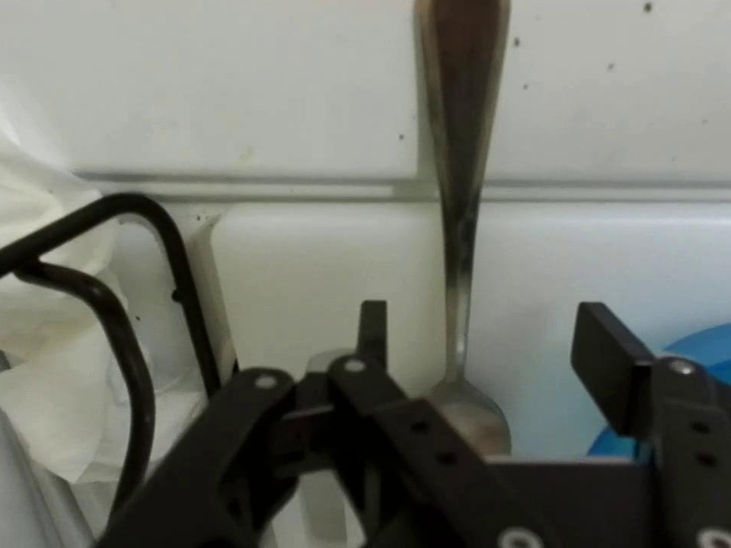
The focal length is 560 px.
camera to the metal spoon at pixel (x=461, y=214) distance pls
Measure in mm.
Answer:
About 163 mm.
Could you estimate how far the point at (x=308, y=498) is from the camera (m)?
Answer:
About 0.250 m.
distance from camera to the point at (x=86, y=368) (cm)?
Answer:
About 20.4 cm.
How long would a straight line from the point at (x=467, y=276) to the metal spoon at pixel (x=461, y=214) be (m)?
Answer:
About 0.021 m.
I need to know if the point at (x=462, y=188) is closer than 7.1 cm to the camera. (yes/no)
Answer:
No.
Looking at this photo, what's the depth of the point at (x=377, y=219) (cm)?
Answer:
About 17.2 cm.
